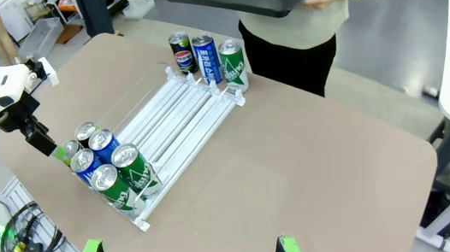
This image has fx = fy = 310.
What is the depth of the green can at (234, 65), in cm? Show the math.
Real size: about 5.3 cm
Opposite edges: (222, 68), (245, 64)
Size in the image = sqrt((245 - 222)^2 + (68 - 64)^2) = 23 px
Distance from the camera = focal length * real size / size in the image = 310 * 5.3 / 23 = 71.4 cm
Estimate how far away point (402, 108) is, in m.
1.596
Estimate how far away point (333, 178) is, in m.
0.567
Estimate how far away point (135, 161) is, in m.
0.540
